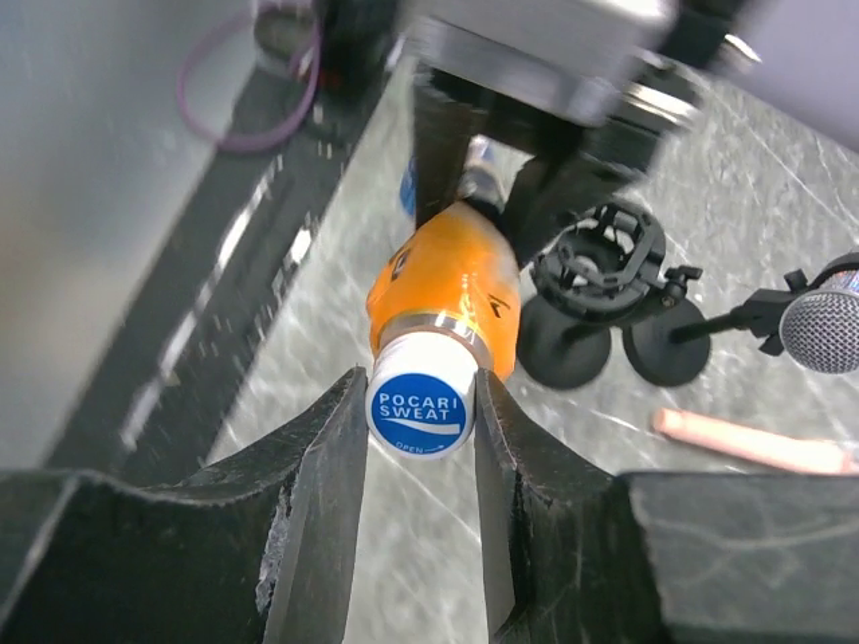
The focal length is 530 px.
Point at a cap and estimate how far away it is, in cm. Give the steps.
Position in the image: (422, 383)
Opposite edges: (416, 458), (425, 332)
Size in the image = √((425 − 416)² + (458 − 332)²) = 126 px
Real size ≈ 3.5 cm
Depth = focal length × real size / size in the image = 530 × 3.5 / 126 = 14.7 cm
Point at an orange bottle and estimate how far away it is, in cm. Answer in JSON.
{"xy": [443, 302], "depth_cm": 16.1}
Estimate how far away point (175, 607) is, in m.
0.050
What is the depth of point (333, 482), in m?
0.101
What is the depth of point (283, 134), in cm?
53.0
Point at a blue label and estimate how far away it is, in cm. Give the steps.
Position in the image: (419, 412)
Opposite edges: (372, 414), (465, 414)
Size in the image = 465 − 372 = 93 px
Real size ≈ 2.5 cm
Depth = focal length × real size / size in the image = 530 × 2.5 / 93 = 14.2 cm
